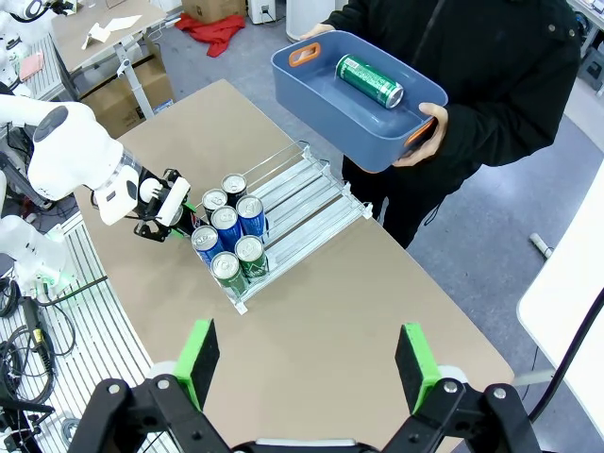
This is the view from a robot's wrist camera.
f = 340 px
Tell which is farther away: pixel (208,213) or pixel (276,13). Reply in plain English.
The more distant is pixel (276,13).
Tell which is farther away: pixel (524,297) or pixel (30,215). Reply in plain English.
The more distant is pixel (30,215).
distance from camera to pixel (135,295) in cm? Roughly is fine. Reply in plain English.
It's 71 centimetres away.
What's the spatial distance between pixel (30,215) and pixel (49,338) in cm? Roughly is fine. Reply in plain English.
Roughly 153 centimetres in a straight line.
